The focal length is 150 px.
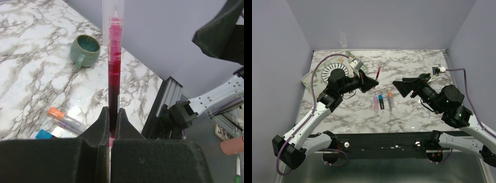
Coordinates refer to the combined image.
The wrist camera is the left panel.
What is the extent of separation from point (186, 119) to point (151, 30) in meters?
0.450

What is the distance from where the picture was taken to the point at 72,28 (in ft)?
2.182

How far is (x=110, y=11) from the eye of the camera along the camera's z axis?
95mm

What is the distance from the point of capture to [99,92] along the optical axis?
0.551m

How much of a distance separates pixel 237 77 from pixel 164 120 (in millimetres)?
284

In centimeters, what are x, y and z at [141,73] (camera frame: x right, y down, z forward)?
(9.2, -9.5, 72.9)

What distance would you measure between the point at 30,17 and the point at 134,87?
0.504 m

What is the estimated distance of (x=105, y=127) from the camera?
0.306ft

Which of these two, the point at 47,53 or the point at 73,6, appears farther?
the point at 73,6

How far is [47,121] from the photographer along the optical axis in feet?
1.361

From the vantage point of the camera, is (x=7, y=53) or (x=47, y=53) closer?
(x=7, y=53)

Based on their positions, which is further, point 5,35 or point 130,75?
point 130,75

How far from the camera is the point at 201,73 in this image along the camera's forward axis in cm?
73.6

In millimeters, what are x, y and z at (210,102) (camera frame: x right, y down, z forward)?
(289, 29, 489)

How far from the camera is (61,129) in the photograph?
422 mm

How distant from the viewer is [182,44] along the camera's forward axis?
689 millimetres

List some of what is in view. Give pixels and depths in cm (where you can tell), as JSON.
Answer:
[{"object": "teal mug", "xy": [85, 49]}, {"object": "thin red pen", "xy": [115, 57], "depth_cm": 10.8}]

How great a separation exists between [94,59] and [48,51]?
0.168 metres
